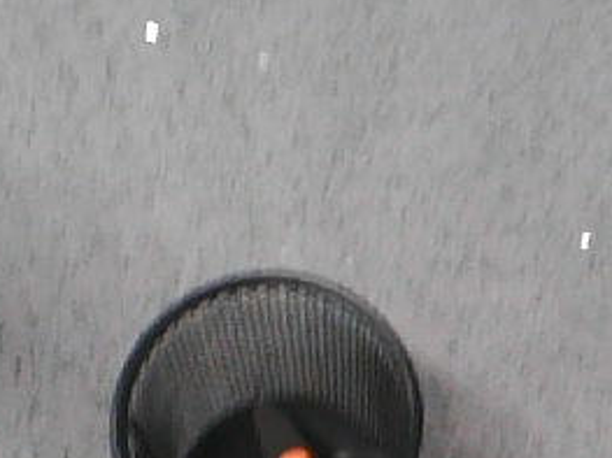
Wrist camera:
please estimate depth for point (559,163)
About 47.0 cm.
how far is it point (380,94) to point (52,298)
16.2 cm
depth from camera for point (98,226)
It's roughly 46.2 cm from the lens.
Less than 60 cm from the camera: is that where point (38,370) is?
yes
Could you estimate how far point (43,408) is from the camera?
About 42.5 cm from the camera.
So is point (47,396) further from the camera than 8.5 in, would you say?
yes
